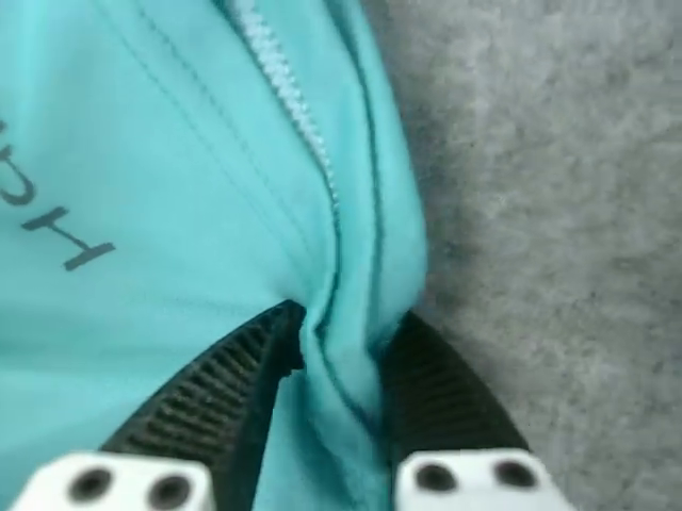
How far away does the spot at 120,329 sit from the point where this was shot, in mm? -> ~129 millimeters
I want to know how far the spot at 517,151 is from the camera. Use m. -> ~0.102 meters
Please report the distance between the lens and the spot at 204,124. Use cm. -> ~11.2 centimeters
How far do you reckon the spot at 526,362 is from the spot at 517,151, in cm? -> ~4.8 centimeters
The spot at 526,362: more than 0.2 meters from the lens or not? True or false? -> False
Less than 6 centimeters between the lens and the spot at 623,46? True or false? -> False
